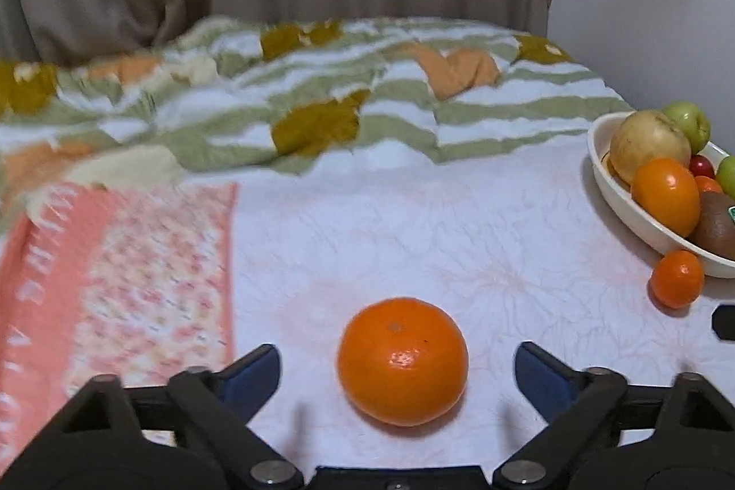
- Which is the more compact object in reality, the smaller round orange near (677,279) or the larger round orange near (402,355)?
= smaller round orange
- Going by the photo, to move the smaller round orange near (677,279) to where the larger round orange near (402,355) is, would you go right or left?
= left
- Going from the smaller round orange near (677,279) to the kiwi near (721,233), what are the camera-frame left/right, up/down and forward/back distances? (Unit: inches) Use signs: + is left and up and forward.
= (-2.1, +1.2, +0.5)
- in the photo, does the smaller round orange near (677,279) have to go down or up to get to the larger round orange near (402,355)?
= down
